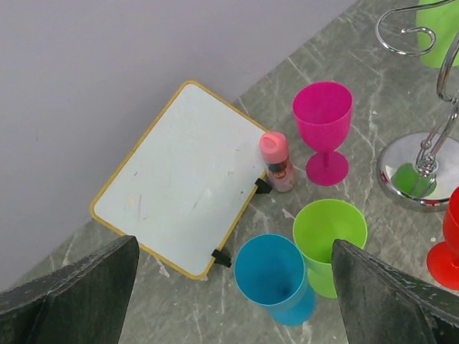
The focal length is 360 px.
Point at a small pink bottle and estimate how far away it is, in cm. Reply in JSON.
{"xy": [273, 144], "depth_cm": 53.2}
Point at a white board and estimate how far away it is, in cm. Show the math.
Position in the image: (182, 188)
Edge pixels: (143, 248), (232, 106)
Size in pixels = sqrt((232 - 143)^2 + (248 - 106)^2) = 168 px
True size: about 29.6 cm
Depth = focal length * true size / size in pixels = 360 * 29.6 / 168 = 63.4 cm
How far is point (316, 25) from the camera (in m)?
0.80
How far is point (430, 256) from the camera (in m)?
0.52
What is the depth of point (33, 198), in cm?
61.5
